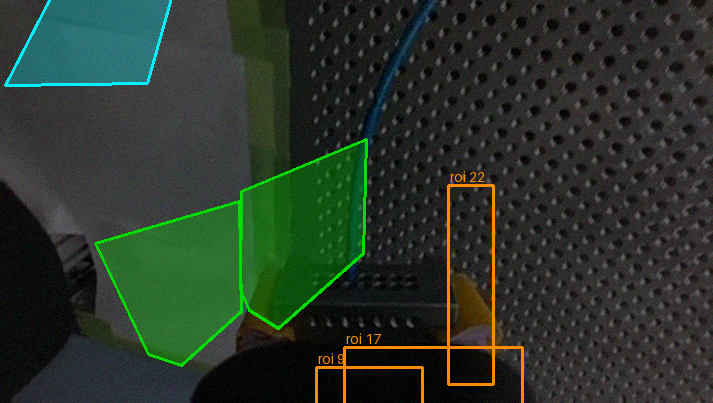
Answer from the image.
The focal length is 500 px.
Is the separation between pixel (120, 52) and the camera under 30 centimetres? no
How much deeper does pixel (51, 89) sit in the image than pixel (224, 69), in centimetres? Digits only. 8.7
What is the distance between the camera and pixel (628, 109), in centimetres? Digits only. 34.8
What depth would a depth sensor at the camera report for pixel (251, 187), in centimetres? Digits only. 49.4
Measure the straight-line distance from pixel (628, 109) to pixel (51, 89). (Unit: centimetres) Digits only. 53.1
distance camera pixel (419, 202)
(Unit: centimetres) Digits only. 44.0
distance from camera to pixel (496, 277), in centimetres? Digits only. 45.7
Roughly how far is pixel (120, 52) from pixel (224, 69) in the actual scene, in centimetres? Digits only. 10.8
